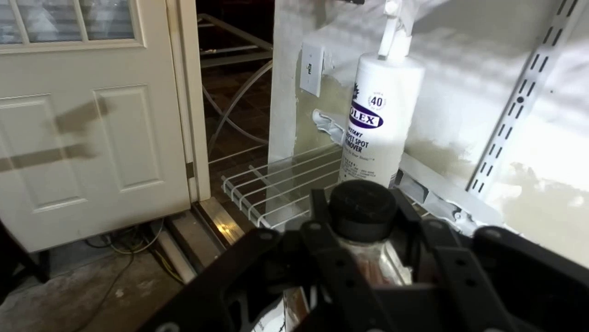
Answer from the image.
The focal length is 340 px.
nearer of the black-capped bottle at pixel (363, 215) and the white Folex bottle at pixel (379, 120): The black-capped bottle.
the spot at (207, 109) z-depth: 8 feet.
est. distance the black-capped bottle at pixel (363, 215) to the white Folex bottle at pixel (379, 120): 1 foot.
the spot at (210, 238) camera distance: 6 feet.
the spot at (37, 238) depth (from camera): 6 feet.
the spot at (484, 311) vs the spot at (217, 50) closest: The spot at (484, 311).
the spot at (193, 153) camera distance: 6 feet.
